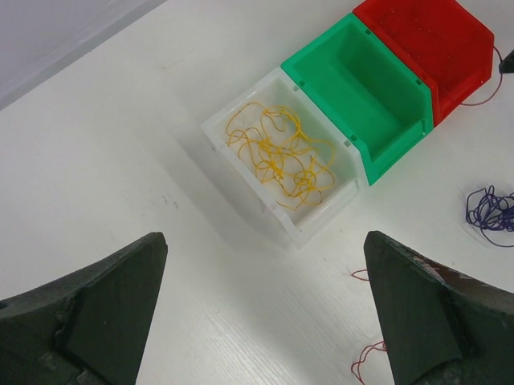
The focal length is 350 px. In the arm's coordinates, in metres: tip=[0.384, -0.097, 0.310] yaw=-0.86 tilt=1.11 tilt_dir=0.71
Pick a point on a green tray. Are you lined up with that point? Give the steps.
Green tray: pixel (359, 83)
Going straight down, the gripper lands at: (265, 262)
Offset right in the picture: about 0.137 m
Offset up in the picture: about 0.251 m
Picture right, in the arm's axes = (cos(yaw), sin(yaw)) = (cos(-0.86), sin(-0.86)) = (0.652, -0.758)
Picture up, in the arm's axes = (-sin(yaw), cos(yaw)) = (0.758, 0.652)
Move = offset right * picture right + offset up * picture up = 0.137 * (0.652, -0.758) + 0.251 * (0.758, 0.652) = (0.280, 0.060) m
Target = tip + move = (0.384, -0.097) + (0.280, 0.060) = (0.664, -0.037) m
Length of the move = sqrt(0.280^2 + 0.060^2) = 0.286 m
Lined up (within 0.02 m)? 0.286 >= 0.02, so no
